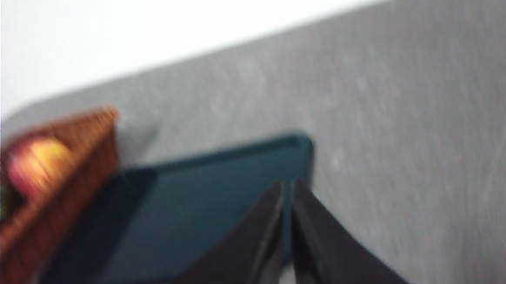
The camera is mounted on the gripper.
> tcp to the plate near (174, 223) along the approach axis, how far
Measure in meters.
about 0.204 m
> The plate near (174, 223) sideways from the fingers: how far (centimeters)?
left 10.6 cm
